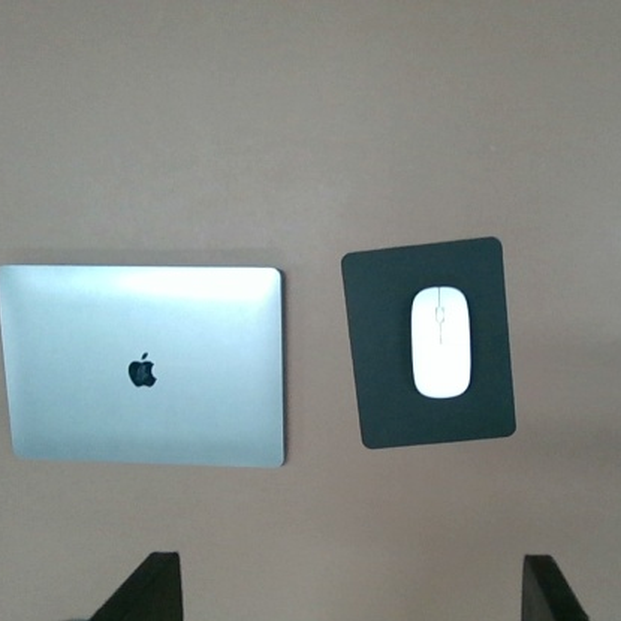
Q1. if the hand moves 82 cm straight ahead, does it still fall short of the mouse
A1. nope

Q2. Relative to where the hand is now, is the mouse left or right? Tell me briefly.
A2. Right!

